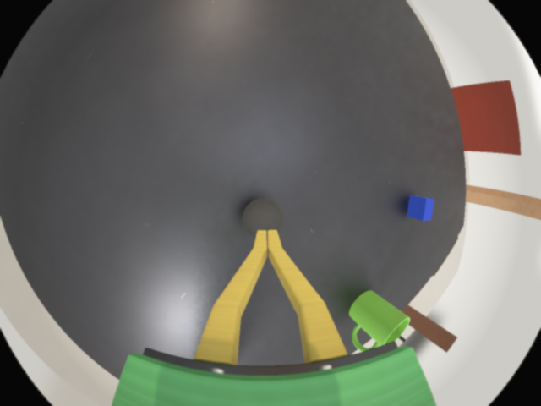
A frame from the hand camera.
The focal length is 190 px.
### Let me check the distance from the mug @ x=377, y=320 to the ball @ x=262, y=216. Tell me briefly.
Just about 10.1 inches.

### Let me check the distance from the spot at x=199, y=13 to the block @ x=420, y=207. Tell me briefly.
Just about 17.5 inches.

### Let me check the distance from the spot at x=286, y=236 to the spot at x=229, y=134. Tell me briefly.
Just about 5.0 inches.

### Let me check the distance from the spot at x=156, y=118 to the spot at x=472, y=194. Tell me briefly.
Just about 66.1 inches.

### Let me check the distance from the spot at x=146, y=54 to the spot at x=342, y=229. Tell me briefly.
Just about 13.0 inches.

